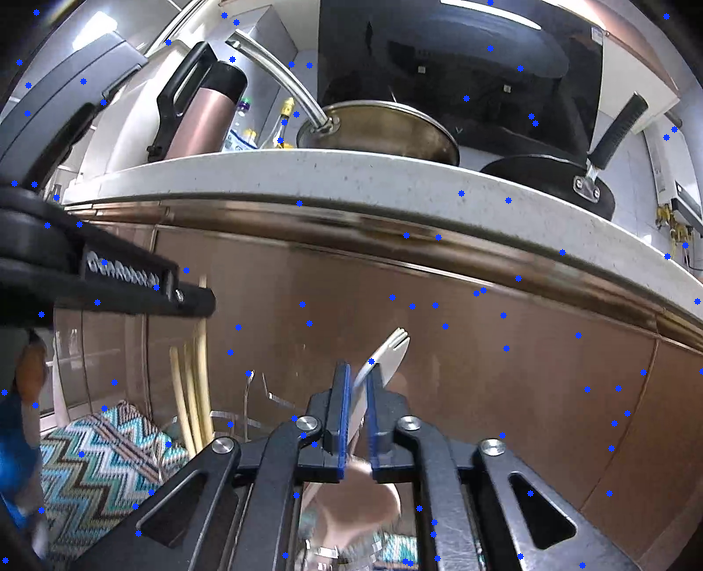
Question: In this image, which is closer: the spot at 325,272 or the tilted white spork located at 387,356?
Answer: The tilted white spork located at 387,356.

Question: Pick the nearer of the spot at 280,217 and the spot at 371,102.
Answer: The spot at 280,217.

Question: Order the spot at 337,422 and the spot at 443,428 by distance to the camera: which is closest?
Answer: The spot at 337,422.

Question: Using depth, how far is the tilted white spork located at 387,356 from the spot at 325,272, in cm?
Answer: Approximately 9.3 centimeters.

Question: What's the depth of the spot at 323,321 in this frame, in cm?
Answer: Approximately 20.4 centimeters.

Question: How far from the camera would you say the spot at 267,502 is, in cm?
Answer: Approximately 4.7 centimeters.

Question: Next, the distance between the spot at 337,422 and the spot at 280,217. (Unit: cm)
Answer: Approximately 17.2 centimeters.

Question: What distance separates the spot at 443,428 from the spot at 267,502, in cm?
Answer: Approximately 17.8 centimeters.

